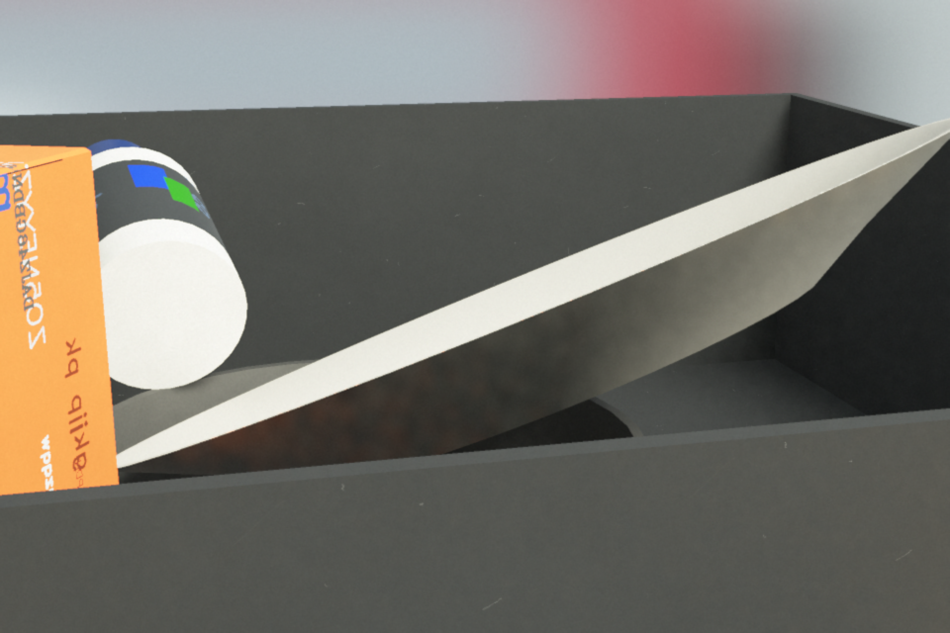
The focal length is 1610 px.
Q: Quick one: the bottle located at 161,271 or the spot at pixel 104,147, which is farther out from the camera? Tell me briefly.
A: Probably the spot at pixel 104,147.
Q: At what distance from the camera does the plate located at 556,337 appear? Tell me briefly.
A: 31.7 centimetres from the camera.
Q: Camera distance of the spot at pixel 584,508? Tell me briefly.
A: Somewhere near 25.4 centimetres.
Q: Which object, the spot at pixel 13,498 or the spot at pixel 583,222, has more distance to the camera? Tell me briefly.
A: Looks like the spot at pixel 583,222.
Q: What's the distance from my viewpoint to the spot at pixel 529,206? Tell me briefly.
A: Close to 66.2 centimetres.
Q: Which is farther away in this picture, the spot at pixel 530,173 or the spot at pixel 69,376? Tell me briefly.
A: It's the spot at pixel 530,173.
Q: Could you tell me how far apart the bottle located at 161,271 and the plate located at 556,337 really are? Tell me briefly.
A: Roughly 18.6 centimetres in a straight line.
